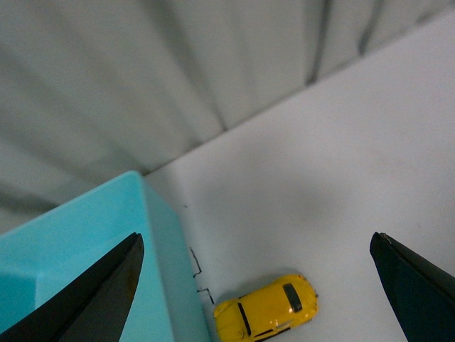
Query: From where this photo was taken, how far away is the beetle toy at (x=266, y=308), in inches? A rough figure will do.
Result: about 10 in
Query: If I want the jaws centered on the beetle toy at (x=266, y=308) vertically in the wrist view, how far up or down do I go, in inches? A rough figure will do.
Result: down by 7 in
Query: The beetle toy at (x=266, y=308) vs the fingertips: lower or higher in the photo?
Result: lower
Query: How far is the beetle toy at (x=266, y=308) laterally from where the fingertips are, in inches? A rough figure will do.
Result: right by 1 in
